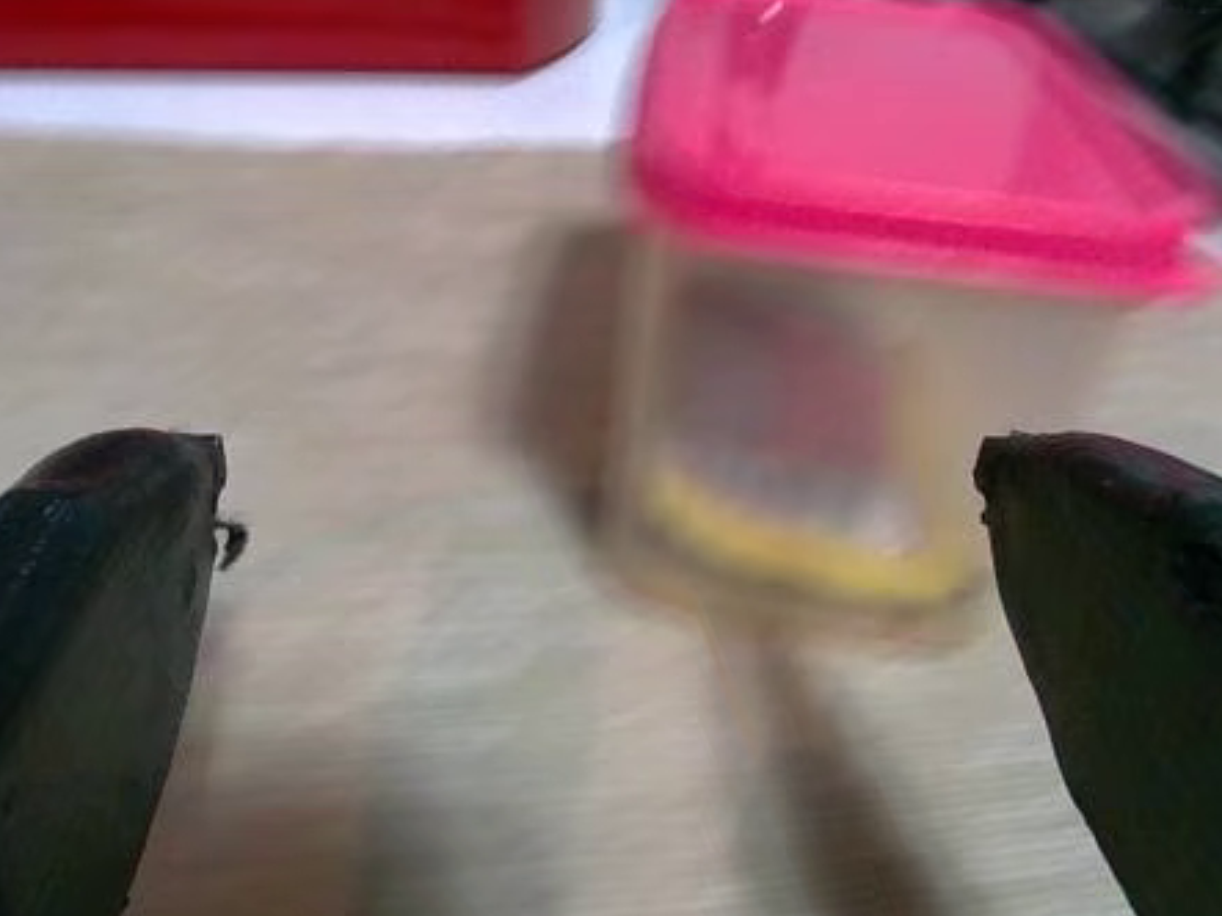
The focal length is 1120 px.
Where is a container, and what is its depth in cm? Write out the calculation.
Pixel: (903, 202)
Edge pixels: (633, 281), (1120, 315)
Size in the image = √((1120 − 633)² + (315 − 281)²) = 488 px
Real size ≈ 5.1 cm
Distance from the camera = focal length × real size ÷ size in the image = 1120 × 5.1 ÷ 488 = 11.7 cm
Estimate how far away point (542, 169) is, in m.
0.274
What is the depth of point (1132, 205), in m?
0.114
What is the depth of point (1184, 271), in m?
0.113
